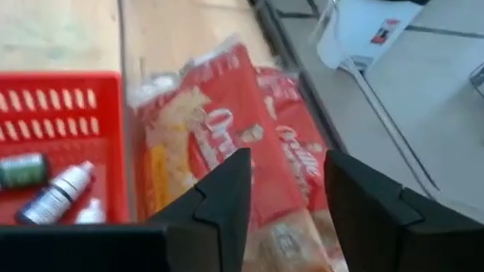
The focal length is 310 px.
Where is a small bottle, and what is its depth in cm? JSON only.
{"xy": [49, 204], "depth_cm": 18.1}
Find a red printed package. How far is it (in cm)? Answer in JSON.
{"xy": [298, 134], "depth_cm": 22.5}
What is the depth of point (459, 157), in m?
1.655
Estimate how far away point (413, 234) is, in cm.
5.5
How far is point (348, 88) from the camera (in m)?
1.760
